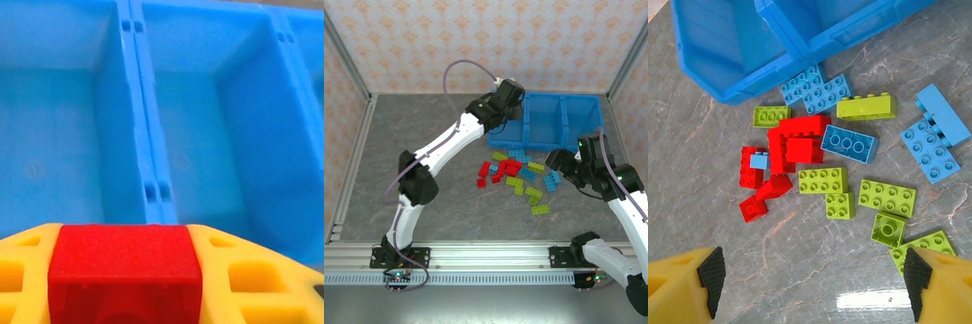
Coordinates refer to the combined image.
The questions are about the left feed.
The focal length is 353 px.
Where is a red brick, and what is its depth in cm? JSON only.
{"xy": [125, 264], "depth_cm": 6.5}
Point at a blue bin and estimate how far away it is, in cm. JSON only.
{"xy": [134, 79], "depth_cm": 26.8}
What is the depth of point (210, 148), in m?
0.389
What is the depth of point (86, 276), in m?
0.063
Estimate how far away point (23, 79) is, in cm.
36.3
